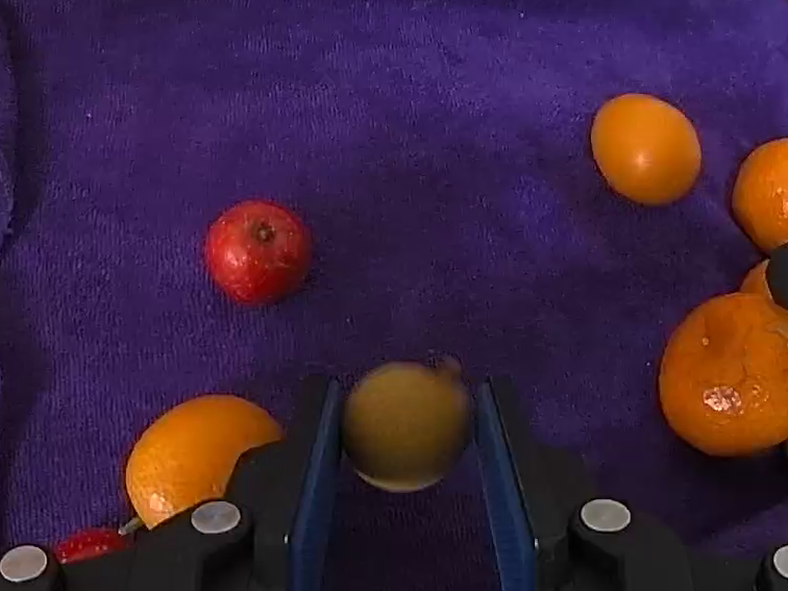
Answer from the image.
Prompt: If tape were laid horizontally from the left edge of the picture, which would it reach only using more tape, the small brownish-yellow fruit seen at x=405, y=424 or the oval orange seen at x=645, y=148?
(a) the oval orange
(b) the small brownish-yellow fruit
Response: (a)

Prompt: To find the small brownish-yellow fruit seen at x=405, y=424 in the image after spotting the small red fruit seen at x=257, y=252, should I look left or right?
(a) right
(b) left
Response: (a)

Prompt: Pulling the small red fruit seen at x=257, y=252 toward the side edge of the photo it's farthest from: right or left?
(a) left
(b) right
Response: (b)

